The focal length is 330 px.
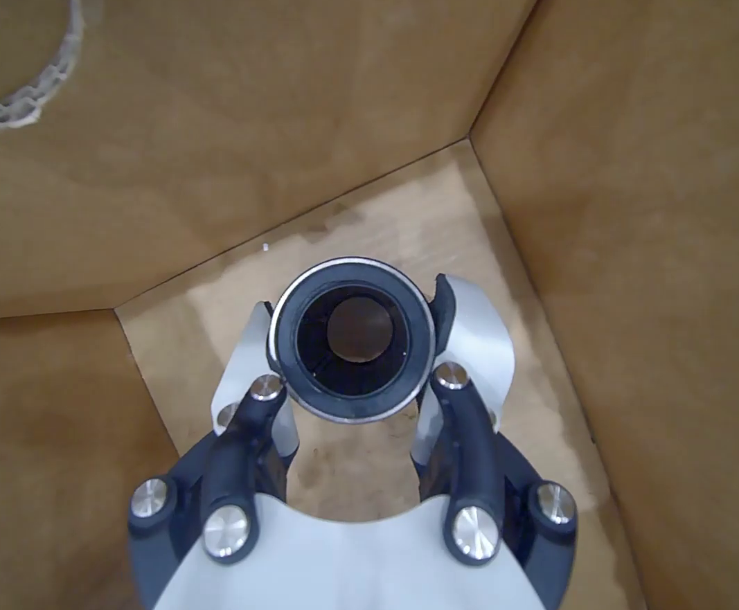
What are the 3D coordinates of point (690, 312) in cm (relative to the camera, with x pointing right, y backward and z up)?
(8.0, -7.8, -0.2)

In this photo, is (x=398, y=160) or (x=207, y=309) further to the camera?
(x=207, y=309)

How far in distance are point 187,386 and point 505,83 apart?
208 millimetres

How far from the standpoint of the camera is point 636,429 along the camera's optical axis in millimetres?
124

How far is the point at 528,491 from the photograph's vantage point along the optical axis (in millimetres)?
72

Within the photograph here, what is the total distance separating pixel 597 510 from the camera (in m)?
0.169

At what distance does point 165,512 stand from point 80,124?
0.262 feet

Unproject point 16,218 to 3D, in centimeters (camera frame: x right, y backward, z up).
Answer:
(-8.7, -7.4, 2.1)

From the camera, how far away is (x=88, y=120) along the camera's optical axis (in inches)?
2.32

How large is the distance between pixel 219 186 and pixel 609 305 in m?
0.138

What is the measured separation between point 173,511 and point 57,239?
0.085 meters

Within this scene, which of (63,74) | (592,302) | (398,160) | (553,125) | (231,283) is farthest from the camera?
(231,283)

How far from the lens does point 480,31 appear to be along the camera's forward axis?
8.4 cm

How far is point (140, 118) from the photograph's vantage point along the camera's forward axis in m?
0.064

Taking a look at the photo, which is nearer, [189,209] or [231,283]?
[189,209]

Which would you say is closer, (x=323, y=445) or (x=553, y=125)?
(x=553, y=125)

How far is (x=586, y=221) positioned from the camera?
0.345ft

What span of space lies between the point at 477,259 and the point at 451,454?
0.114 m

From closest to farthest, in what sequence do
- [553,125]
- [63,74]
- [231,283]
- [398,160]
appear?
1. [63,74]
2. [553,125]
3. [398,160]
4. [231,283]

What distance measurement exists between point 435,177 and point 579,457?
0.538 feet

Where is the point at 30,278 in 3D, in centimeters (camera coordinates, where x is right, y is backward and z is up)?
(-11.6, -10.4, 0.9)

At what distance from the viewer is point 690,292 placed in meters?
0.076

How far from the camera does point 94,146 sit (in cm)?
6.6
